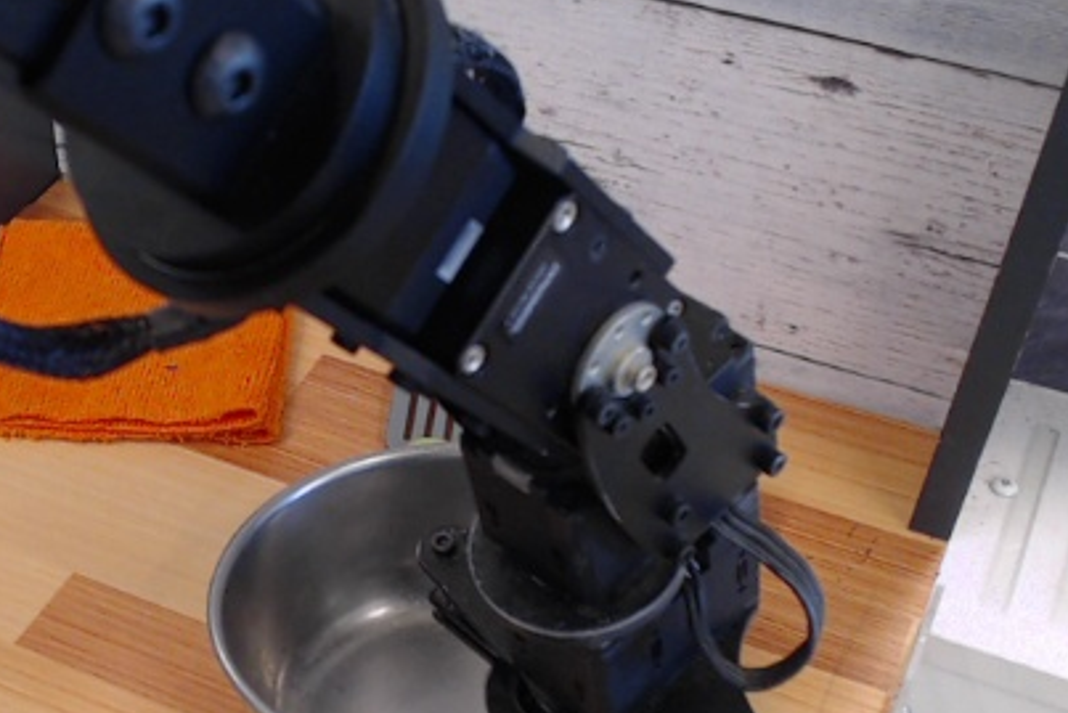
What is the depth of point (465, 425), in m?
0.270
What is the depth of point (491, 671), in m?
0.350
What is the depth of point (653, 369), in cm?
23.5
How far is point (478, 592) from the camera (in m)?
0.291
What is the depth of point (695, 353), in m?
0.236
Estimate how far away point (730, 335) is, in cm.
26.9
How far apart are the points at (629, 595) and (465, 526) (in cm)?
7.5
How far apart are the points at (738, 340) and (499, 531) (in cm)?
5.2
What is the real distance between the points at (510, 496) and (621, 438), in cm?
3.9
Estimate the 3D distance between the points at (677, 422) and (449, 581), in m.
0.110
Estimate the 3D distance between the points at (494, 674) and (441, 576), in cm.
2.4
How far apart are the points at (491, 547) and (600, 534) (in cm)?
3.3
